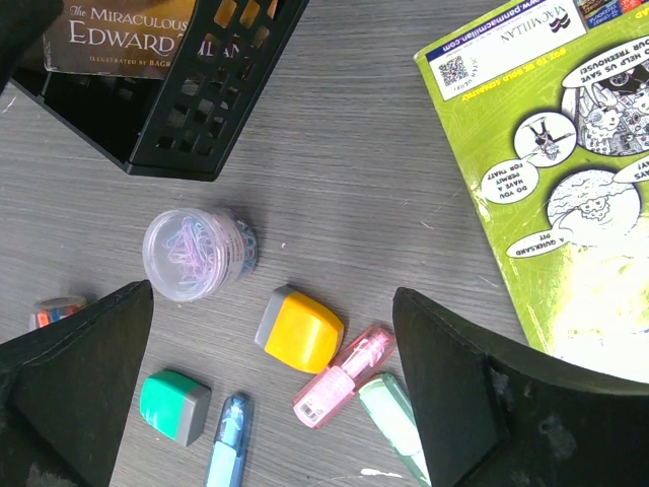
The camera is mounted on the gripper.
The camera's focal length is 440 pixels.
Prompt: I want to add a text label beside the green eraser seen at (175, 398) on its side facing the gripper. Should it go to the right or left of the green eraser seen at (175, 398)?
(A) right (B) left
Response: A

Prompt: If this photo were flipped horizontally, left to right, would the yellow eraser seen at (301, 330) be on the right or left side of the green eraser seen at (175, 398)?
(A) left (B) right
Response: A

